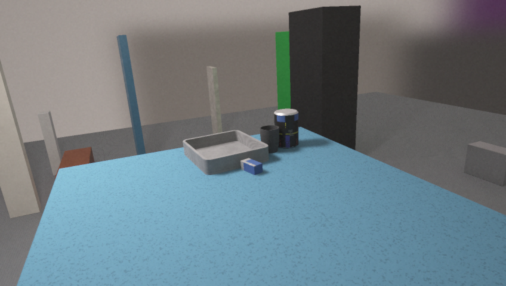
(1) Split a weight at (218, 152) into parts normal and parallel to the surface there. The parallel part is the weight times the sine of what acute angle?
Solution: 0°
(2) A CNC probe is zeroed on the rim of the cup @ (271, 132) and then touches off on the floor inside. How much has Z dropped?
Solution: 0.070 m
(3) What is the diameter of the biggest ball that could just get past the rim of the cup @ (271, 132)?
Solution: 0.052 m
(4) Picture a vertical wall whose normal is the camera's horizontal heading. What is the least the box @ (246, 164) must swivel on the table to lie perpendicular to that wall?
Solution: 38°
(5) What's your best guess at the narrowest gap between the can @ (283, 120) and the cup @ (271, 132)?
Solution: 0.006 m
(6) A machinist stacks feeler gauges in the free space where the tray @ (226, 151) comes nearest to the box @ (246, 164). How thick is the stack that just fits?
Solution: 0.005 m
